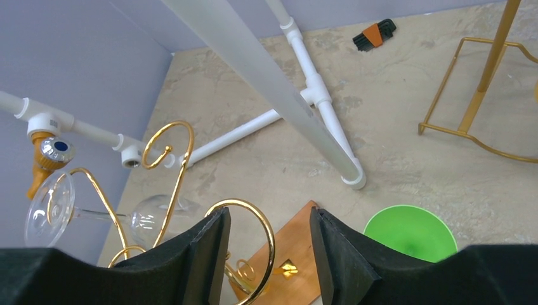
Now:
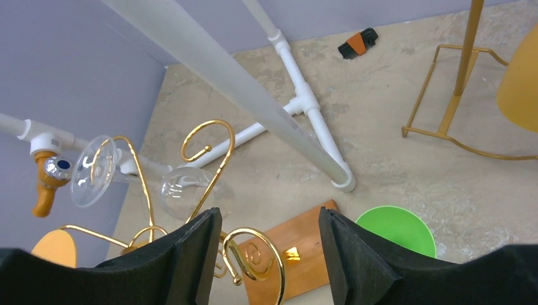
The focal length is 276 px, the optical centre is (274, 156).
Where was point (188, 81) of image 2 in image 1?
[195, 69]
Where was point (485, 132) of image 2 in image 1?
[508, 132]
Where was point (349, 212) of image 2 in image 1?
[357, 211]
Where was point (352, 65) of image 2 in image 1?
[367, 57]
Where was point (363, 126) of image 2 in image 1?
[376, 121]
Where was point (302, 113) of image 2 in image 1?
[312, 105]
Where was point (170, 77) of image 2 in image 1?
[177, 64]
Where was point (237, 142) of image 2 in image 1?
[243, 133]
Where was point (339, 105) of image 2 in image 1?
[352, 99]
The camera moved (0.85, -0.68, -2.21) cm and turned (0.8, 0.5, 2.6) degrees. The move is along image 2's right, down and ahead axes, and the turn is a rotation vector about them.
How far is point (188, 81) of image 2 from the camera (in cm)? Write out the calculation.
Match in image 1: (195, 69)
Lens distortion: small
With the camera's turn undone = (195, 69) rotated by (-0.8, -0.5, -2.6) degrees = (189, 77)
Disparity in y = 77 - 81 = -4 px, too small to triangulate
Estimated depth ≈ 79.4 cm
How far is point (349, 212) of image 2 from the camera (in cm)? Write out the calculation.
Match in image 1: (357, 211)
Lens distortion: small
With the camera's turn undone = (357, 211) rotated by (-0.8, -0.5, -2.6) degrees = (357, 211)
Disparity in x = 357 - 349 = 8 px, too small to triangulate
Estimated depth ≈ 47.3 cm
